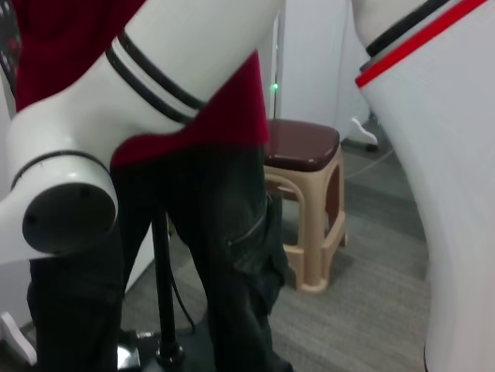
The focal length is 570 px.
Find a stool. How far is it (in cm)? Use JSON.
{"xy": [303, 202], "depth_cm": 171.7}
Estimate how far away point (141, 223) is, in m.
1.034
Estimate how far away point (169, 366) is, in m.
1.447
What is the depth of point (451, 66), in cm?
27.4
